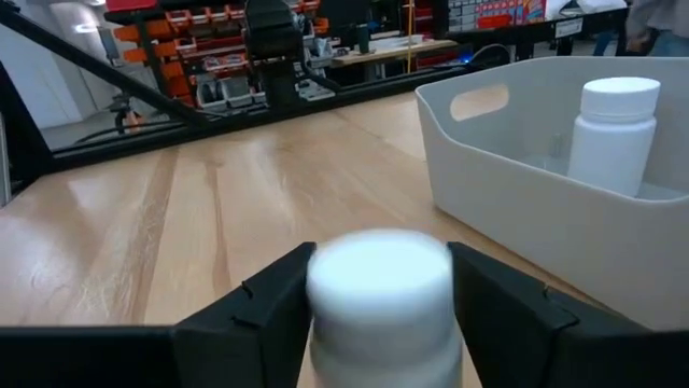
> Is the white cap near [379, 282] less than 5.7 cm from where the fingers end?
yes
